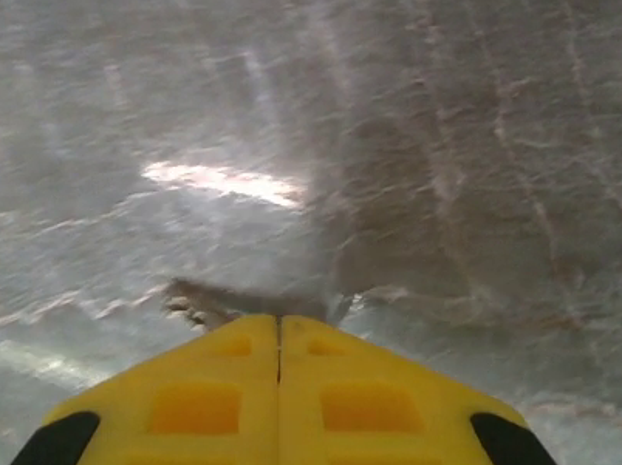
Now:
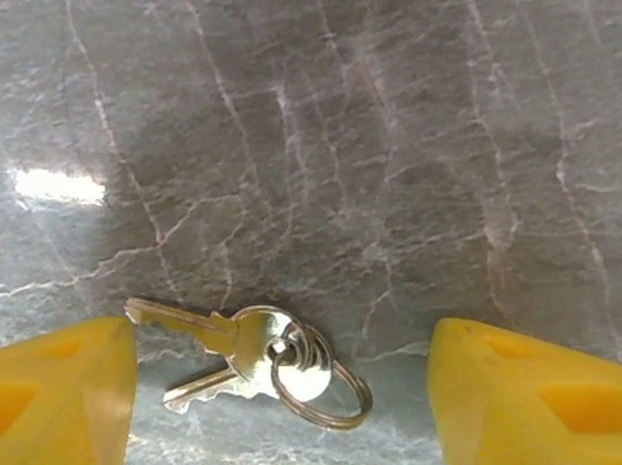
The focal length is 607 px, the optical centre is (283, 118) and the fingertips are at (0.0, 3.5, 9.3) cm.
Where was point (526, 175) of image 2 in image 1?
[467, 131]
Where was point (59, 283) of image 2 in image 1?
[87, 221]
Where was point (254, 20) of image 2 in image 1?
out of view
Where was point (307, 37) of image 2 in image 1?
[270, 8]
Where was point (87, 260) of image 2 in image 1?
[107, 202]
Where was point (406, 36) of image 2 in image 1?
[352, 4]
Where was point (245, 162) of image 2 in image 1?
[225, 118]
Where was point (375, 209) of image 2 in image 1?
[335, 160]
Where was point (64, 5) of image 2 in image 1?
out of view
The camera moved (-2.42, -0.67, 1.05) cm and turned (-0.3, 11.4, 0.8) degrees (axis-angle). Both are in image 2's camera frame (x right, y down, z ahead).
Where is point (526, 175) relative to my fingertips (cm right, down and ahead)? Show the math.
In image 1: (467, 131)
Lens distortion: small
With the camera's turn undone = (467, 131) rotated by (0.3, -11.4, -0.8) degrees = (341, 126)
Disparity in x = 341 - 526 = -185 px
Pixels from centre = 341 - 283 = 58 px
Depth = (focal length × move right - pixels from centre × move ahead) / disparity = (607 × (-2.42) - 58 × 1.05) / (-185) = (-1468.94 - 60.9) / (-185) = -1529.84 / (-185) = 8.3 cm
Right of the camera = (x - centre x) × depth / focal length = (526 - 283) × 8.3 / 607 = 3.3 cm
Down from the camera = (y - centre y) × depth / focal length = (175 - 118) × 8.3 / 607 = 0.8 cm
Offset = (right, down, depth) - fingertips = (3.3, 0.8, 8.3) - (0.0, 3.5, 9.3) = (3.3, -2.7, -1.0) cm
Between the fingers? no
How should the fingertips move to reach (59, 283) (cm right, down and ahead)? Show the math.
In image 1: (87, 221)
Lens distortion: small
With the camera's turn undone = (87, 221) rotated by (0.3, -11.4, -0.8) degrees = (-56, 231)
Disparity in x = -56 - 59 = -115 px
Pixels from centre = -56 - 283 = -339 px
Depth = (focal length × move right - pixels from centre × move ahead) / disparity = (607 × (-2.42) - (-339) × 1.05) / (-115) = (-1468.94 - (-355.95)) / (-115) = -1112.99 / (-115) = 9.7 cm
Right of the camera = (x - centre x) × depth / focal length = (59 - 283) × 9.7 / 607 = -3.6 cm
Down from the camera = (y - centre y) × depth / focal length = (283 - 118) × 9.7 / 607 = 2.6 cm
Offset = (right, down, depth) - fingertips = (-3.6, 2.6, 9.7) - (0.0, 3.5, 9.3) = (-3.6, -0.9, 0.4) cm
Between the fingers? maybe
